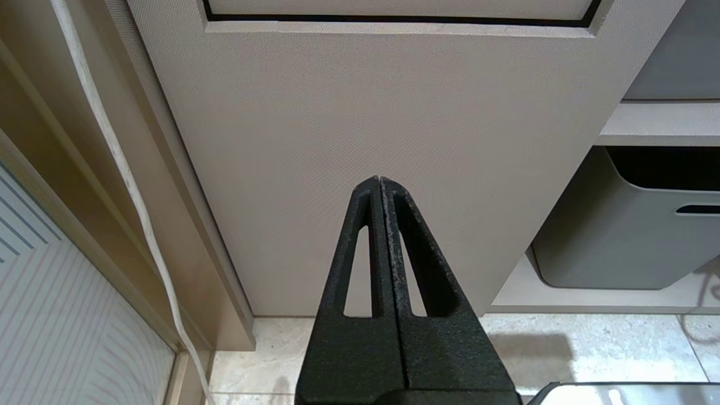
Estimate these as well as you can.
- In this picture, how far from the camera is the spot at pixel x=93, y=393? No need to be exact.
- 15 in
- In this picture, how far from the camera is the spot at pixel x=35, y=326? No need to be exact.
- 12 in
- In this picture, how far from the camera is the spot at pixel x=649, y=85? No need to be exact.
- 17 in
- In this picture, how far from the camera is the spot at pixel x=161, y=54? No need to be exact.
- 12 in
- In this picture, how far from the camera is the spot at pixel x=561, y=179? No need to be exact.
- 17 in
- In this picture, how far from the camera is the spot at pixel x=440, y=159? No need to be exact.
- 16 in
